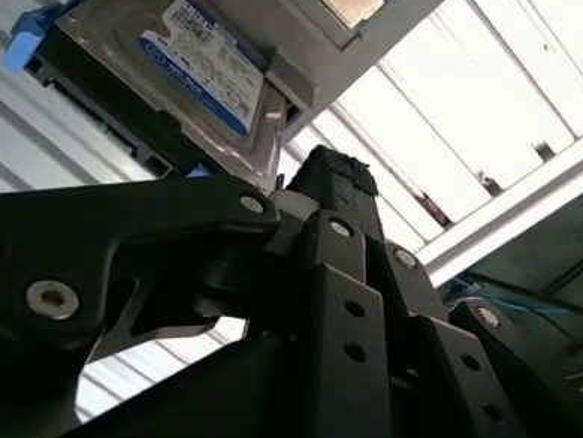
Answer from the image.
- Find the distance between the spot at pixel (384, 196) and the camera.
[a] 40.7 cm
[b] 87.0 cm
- a
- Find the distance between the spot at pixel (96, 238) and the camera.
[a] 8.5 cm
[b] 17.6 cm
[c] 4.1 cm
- a
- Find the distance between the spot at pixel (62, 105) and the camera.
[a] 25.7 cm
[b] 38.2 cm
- b
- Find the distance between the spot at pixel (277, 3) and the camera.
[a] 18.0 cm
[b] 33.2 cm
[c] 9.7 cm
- b
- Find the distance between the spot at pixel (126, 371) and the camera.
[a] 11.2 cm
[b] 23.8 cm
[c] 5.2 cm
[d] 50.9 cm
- d
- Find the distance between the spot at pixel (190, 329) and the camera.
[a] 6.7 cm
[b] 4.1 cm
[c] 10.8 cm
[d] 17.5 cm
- c
